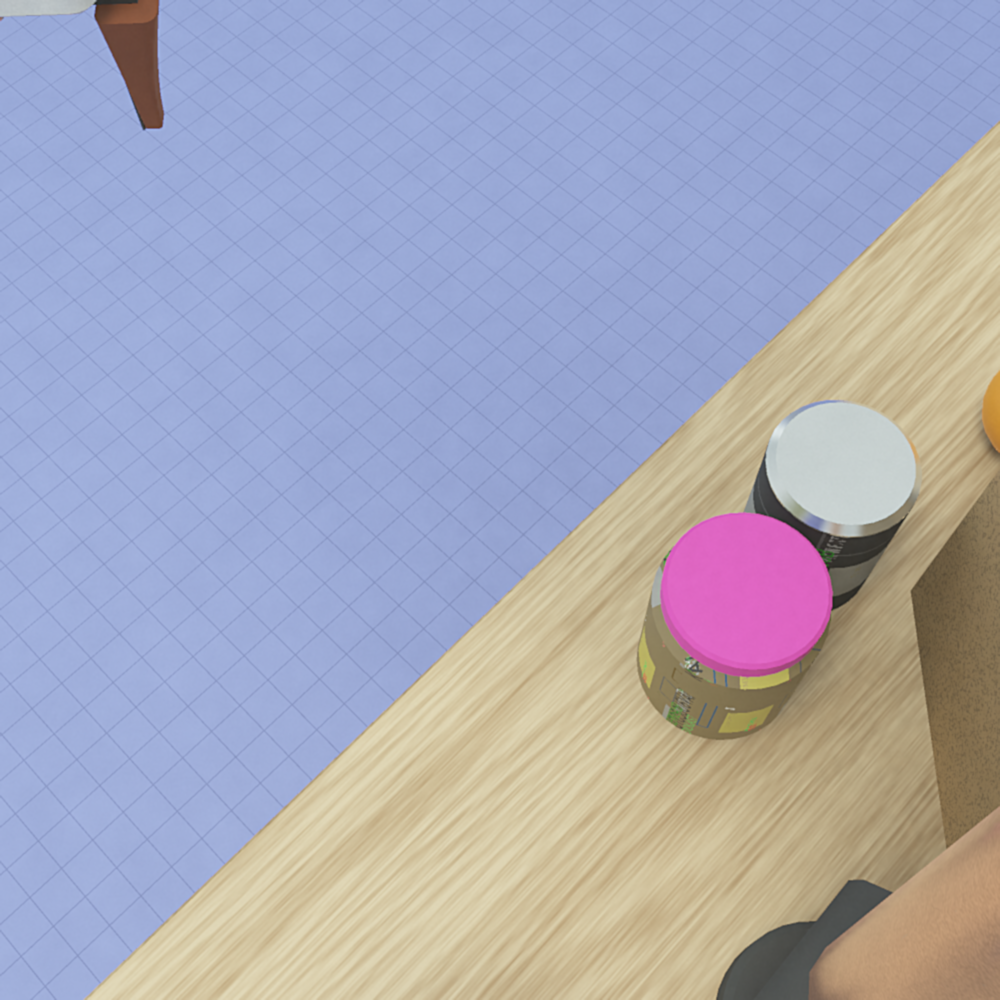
Quick check: how far is the jar at (x=733, y=625) from the can at (x=839, y=485) (m)? No need to be exact.
Answer: 0.09 metres
what depth is the jar at (x=733, y=625) at
(Unit: m) No need to be exact.
Answer: 0.56 metres
Which has the lower depth value, the surface at (x=595, y=2) or the surface at (x=532, y=902)?
Answer: The surface at (x=532, y=902)
